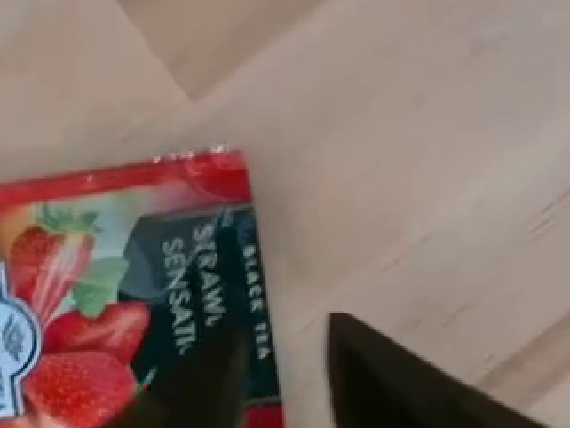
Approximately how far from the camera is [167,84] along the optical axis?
0.416 feet

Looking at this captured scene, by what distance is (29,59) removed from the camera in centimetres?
12.7

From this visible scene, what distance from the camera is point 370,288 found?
12.5 centimetres

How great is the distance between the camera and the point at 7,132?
0.414ft

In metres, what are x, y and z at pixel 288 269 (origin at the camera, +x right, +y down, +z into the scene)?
(0.000, 0.012, 0.125)

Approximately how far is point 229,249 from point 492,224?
0.056 meters

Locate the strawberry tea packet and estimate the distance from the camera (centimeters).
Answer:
(87,332), 11.9 centimeters

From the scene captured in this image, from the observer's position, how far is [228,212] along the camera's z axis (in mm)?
123

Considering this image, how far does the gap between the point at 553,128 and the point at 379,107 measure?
0.121ft

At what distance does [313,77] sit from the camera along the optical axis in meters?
0.128

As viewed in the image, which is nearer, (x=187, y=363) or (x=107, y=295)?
(x=187, y=363)

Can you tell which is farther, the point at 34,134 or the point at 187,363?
the point at 34,134

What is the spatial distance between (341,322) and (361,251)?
2.7cm

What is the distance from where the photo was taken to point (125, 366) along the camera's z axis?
0.119 m

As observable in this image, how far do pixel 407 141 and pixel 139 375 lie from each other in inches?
2.99

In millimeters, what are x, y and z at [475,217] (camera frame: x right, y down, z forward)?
(40, 1, 126)

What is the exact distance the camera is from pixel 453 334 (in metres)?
0.125
